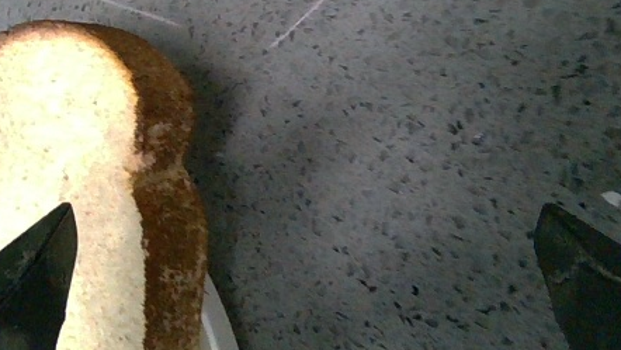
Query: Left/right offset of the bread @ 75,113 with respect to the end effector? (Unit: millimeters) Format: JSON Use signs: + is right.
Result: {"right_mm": -51}
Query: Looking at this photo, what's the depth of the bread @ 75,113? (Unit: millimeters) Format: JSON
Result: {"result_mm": 139}
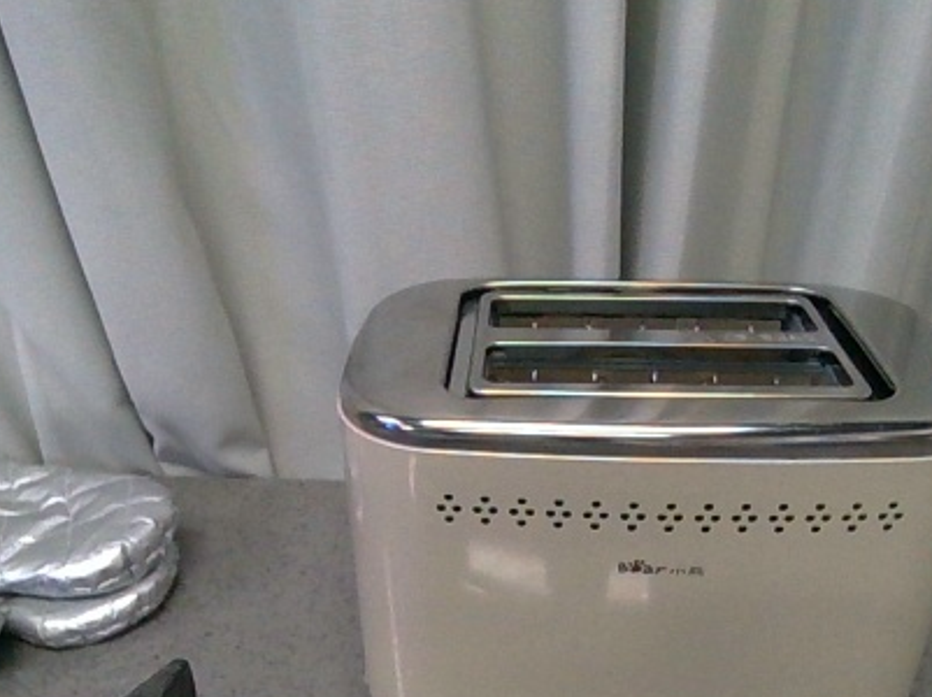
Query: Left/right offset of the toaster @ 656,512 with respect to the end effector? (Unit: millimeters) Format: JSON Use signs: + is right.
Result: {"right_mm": 54}
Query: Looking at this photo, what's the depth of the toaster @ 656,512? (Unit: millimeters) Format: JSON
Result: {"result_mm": 337}
